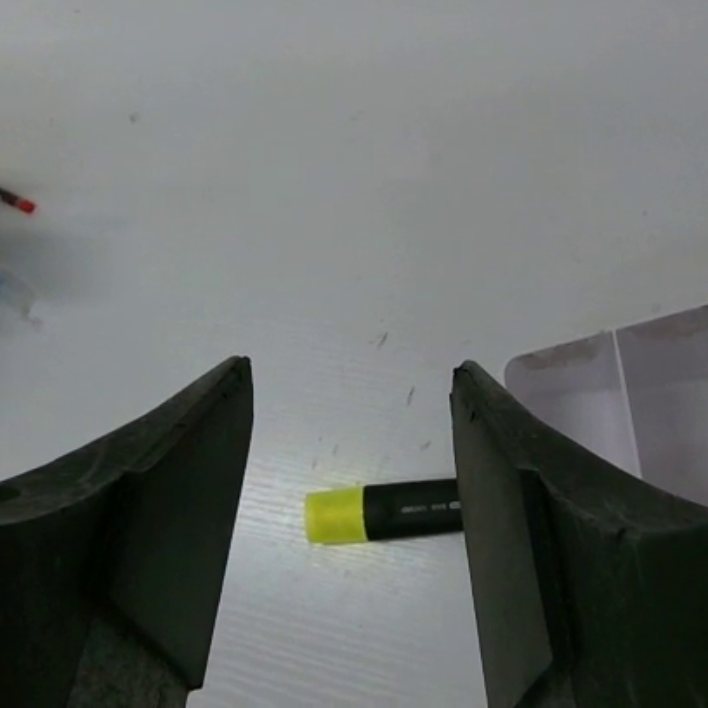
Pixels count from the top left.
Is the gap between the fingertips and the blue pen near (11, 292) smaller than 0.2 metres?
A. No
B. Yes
A
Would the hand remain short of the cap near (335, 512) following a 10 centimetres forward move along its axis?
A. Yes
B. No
B
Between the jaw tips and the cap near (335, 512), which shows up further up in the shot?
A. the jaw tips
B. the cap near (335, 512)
A
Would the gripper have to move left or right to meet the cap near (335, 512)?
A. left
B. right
A
